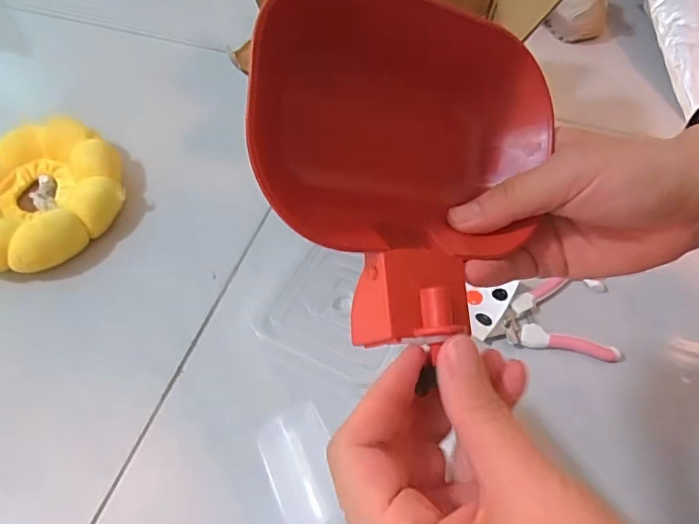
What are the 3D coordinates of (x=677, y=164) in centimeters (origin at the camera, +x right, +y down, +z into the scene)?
(14.1, -4.2, 20.9)

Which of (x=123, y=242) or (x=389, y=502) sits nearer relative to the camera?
(x=389, y=502)

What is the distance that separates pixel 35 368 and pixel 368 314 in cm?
47.5

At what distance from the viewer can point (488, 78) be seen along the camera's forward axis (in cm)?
22.9

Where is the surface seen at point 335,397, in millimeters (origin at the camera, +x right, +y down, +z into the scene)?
(-12, 129, 487)

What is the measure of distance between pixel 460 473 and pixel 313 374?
1.074 ft

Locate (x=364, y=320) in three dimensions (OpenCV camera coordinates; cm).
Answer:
(0.6, 2.2, 19.7)

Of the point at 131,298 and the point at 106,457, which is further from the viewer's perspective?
the point at 131,298

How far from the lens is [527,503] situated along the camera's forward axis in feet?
0.458

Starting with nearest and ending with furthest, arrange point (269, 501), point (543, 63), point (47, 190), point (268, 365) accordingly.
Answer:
point (269, 501) → point (268, 365) → point (47, 190) → point (543, 63)

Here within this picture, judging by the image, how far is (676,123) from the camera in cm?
69.7

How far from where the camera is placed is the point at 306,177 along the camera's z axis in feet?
0.663

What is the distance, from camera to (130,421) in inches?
19.43

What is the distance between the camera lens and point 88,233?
1.970 ft

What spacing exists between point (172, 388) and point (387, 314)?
15.41 inches

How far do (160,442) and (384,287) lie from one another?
0.374 metres

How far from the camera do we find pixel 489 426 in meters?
0.156

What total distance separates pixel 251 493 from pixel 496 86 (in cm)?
39.1

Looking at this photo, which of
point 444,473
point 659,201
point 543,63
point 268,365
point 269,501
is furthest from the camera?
point 543,63

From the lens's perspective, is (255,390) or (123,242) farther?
(123,242)

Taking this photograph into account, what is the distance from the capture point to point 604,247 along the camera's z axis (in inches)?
9.13

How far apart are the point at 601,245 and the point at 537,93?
0.256 feet

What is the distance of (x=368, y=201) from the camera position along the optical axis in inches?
8.52
